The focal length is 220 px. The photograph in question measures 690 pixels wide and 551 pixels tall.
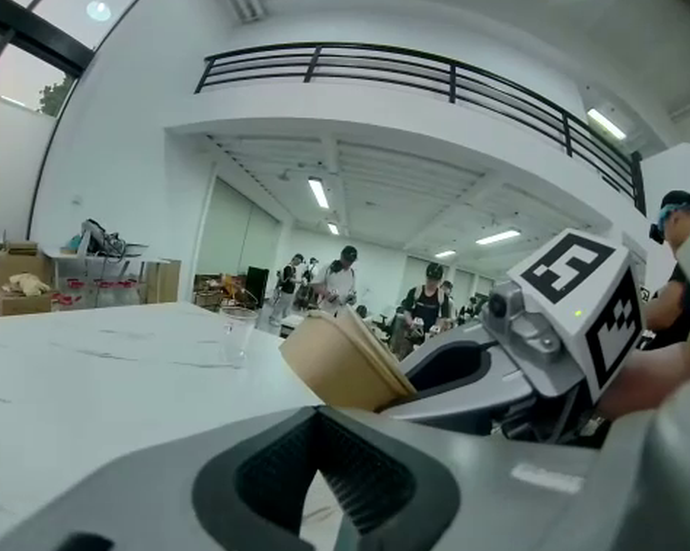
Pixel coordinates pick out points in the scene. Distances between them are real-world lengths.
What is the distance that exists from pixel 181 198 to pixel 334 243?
3370mm

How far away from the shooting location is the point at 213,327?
0.518 metres

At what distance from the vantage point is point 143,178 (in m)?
1.932

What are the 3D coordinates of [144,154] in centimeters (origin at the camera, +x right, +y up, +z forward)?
(-230.5, 156.9, 185.7)

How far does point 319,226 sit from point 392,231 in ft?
5.577

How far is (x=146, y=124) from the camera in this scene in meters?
1.737

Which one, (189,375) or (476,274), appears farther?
(476,274)

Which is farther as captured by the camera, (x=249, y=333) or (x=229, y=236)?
(x=229, y=236)

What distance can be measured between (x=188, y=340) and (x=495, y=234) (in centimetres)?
440.6

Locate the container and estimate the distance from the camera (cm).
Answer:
[342, 361], 13.2 cm

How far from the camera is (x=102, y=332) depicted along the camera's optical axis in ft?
0.908

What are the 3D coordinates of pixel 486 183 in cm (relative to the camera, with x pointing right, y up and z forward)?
(175.0, 114.1, 248.4)

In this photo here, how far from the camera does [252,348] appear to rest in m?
0.470

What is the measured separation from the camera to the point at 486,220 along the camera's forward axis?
3.783 meters

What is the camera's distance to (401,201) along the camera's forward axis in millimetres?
4169

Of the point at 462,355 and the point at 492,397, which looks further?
the point at 462,355

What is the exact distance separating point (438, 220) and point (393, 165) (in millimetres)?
1758

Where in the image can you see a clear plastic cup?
(235,333)

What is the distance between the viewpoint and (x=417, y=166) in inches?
112.86
